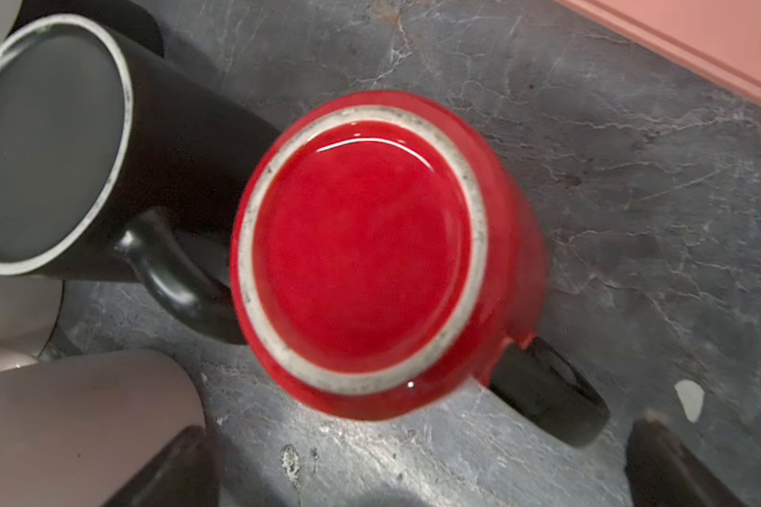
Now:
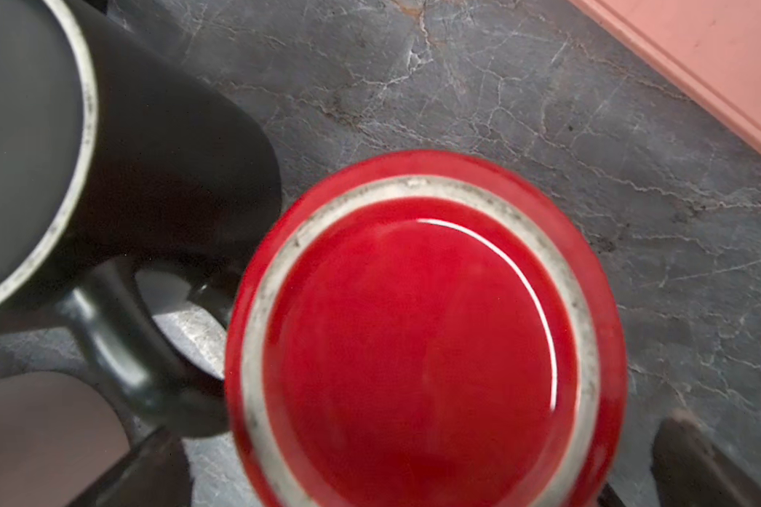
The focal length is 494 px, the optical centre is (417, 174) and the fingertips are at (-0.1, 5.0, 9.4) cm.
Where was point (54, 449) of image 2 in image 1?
[142, 397]
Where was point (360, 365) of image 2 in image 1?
[321, 251]
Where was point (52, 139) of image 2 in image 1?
[107, 127]
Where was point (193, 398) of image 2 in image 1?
[223, 309]
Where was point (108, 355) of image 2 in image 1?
[156, 276]
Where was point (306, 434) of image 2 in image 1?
[286, 304]
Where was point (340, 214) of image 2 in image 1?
[298, 145]
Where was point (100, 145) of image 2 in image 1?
[136, 122]
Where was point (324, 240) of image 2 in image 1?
[288, 165]
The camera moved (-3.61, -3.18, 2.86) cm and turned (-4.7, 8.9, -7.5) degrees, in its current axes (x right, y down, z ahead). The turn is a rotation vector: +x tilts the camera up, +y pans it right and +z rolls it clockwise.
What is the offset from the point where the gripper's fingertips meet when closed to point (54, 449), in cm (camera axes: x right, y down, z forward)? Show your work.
In image 1: (142, 397)
Lens distortion: small
Without the rotation = (142, 397) rotated by (4.7, -8.9, 7.5) degrees = (15, 326)
Disparity in y = 326 − 449 = -123 px
Pixels from centre = 326 − 174 = 152 px
Depth = (focal length × move down − pixels from centre × move ahead) / disparity = (494 × (-3.18) − 152 × 2.86) / (-123) = (-1570.92 − 434.72) / (-123) = -2005.64 / (-123) = 16.3 cm
Right of the camera ≈ -12.0 cm
Down from the camera ≈ 8.6 cm
Offset = (right, down, depth) − fingertips = (-12.0, 8.6, 16.3) − (-0.1, 5.0, 9.4) = (-11.9, 3.6, 6.9) cm
Would closing now pinch that exact spot? no
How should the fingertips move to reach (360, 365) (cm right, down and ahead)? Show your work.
In image 1: (321, 251)
Lens distortion: small
Without the rotation = (321, 251) rotated by (4.7, -8.9, 7.5) degrees = (233, 194)
Disparity in y = 194 − 365 = -171 px
Pixels from centre = 194 − 174 = 20 px
Depth = (focal length × move down − pixels from centre × move ahead) / disparity = (494 × (-3.18) − 20 × 2.86) / (-171) = (-1570.92 − 57.2) / (-171) = -1628.12 / (-171) = 9.5 cm
Right of the camera ≈ -1.1 cm
Down from the camera ≈ 3.5 cm
Offset = (right, down, depth) − fingertips = (-1.1, 3.5, 9.5) − (-0.1, 5.0, 9.4) = (-1.0, -1.5, 0.1) cm
Would closing now pinch that exact spot? maybe
